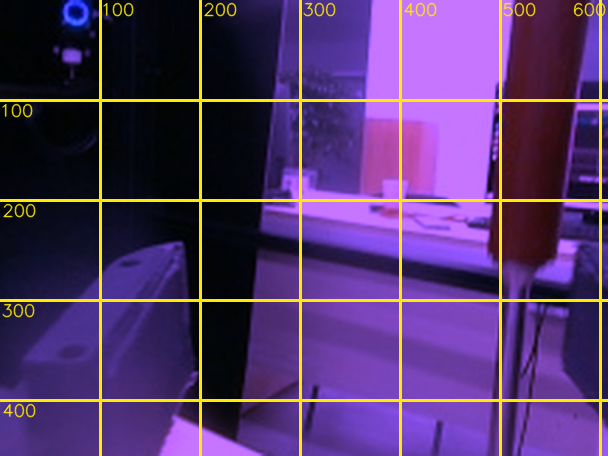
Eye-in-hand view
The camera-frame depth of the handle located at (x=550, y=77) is 0.14 m.
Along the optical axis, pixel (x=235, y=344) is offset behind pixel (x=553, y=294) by 0.42 m.
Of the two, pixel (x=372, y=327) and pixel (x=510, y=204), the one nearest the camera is pixel (x=510, y=204).
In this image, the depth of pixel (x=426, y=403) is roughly 1.54 m.
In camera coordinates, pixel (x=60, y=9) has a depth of 1.40 m.
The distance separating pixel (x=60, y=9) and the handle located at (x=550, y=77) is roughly 1.47 m.
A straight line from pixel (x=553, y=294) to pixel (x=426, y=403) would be 0.64 m long.
